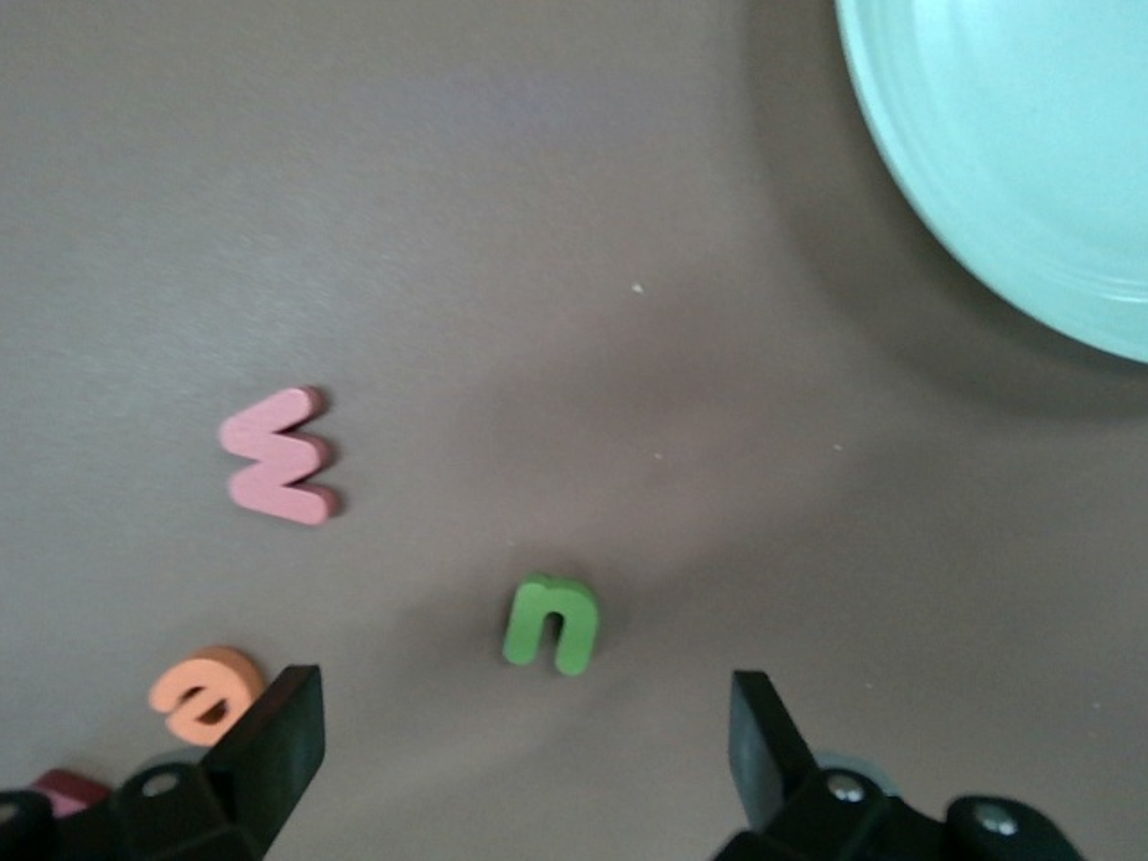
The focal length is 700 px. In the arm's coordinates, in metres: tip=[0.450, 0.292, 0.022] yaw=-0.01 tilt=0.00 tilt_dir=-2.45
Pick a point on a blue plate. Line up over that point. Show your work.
Blue plate: pixel (1007, 106)
Spot straight below the gripper: (538, 642)
Offset right in the image: about 0.118 m
Offset up in the image: about 0.137 m
Image right, in the arm's axes = (cos(yaw), sin(yaw)) = (cos(-0.01), sin(-0.01)) = (1.000, -0.010)
Image up, in the arm's axes = (-sin(yaw), cos(yaw)) = (0.010, 1.000)
Move = offset right * image right + offset up * image up = 0.118 * (1.000, -0.010) + 0.137 * (0.010, 1.000) = (0.119, 0.136) m
New position = tip + move = (0.450, 0.292) + (0.119, 0.136) = (0.569, 0.428) m
Distance to move = sqrt(0.119^2 + 0.136^2) = 0.181 m
Lined up to begin with (within 0.02 m)? 0.181 >= 0.02, so no
